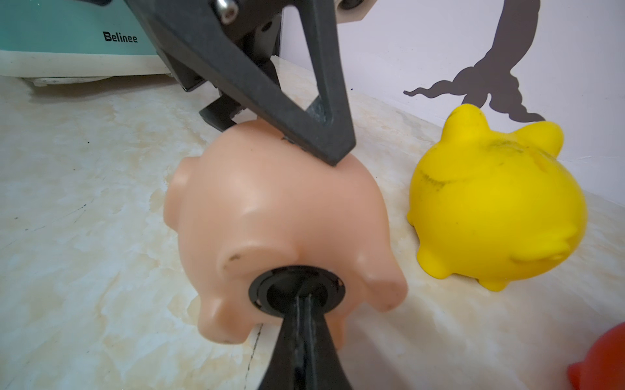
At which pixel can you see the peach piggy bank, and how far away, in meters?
(270, 219), 0.078 meters

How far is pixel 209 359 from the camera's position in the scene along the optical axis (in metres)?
0.125

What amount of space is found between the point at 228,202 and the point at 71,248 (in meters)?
0.166

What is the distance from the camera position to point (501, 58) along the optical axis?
39.3 cm

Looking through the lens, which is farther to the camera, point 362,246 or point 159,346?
point 159,346

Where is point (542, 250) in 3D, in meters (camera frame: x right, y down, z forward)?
(0.139, 0.034, 0.127)

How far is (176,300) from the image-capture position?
14.5 centimetres

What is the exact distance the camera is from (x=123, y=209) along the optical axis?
0.628ft

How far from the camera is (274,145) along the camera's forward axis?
93mm

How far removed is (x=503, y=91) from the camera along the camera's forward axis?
40.4 cm

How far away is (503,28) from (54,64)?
2.262ft

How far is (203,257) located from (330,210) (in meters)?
0.052

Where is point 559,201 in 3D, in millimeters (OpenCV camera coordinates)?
(151, 8, 129)

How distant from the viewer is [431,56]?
0.460 m

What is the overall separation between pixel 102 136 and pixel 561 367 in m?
0.466

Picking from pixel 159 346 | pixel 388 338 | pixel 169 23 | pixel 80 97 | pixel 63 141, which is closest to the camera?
pixel 169 23

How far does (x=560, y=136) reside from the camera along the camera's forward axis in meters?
0.160

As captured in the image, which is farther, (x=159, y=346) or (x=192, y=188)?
(x=159, y=346)
